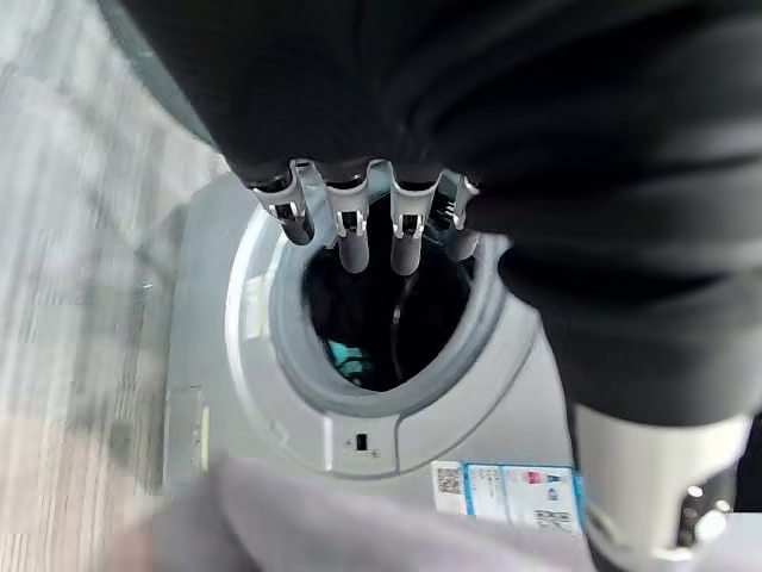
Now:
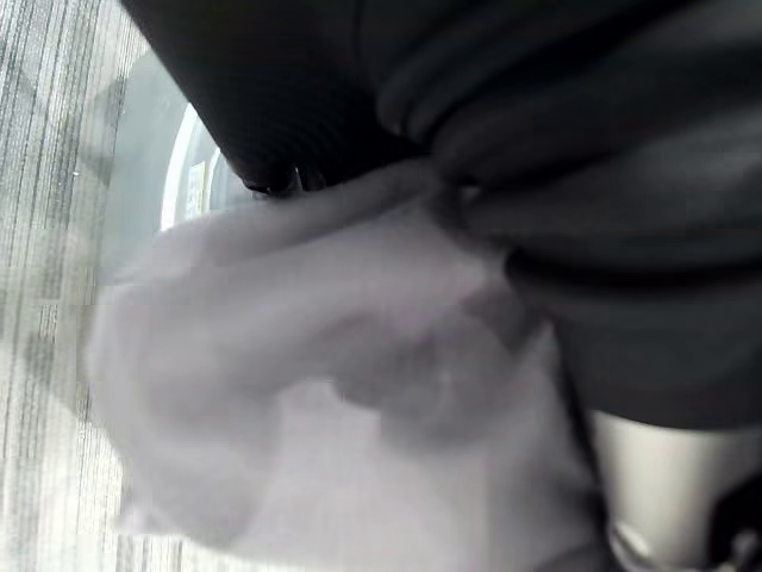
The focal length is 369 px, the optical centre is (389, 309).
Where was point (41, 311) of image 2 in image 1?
[120, 403]
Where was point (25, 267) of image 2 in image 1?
[110, 367]
